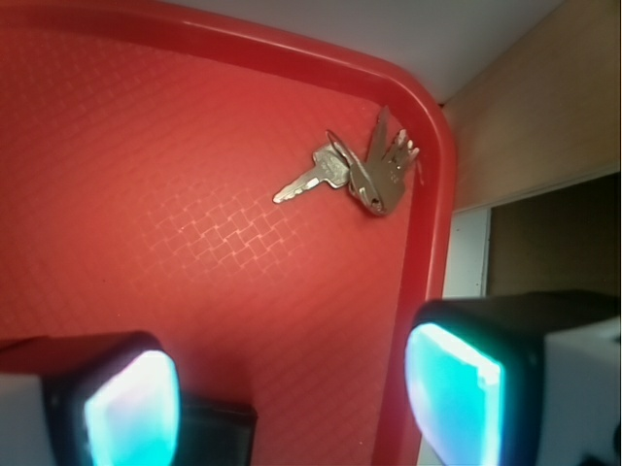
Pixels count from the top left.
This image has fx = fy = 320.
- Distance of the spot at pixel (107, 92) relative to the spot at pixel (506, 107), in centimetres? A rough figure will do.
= 20
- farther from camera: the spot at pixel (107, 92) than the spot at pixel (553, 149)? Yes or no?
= yes
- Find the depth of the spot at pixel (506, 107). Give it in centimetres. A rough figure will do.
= 14
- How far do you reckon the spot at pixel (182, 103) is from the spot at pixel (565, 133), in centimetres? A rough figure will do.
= 18
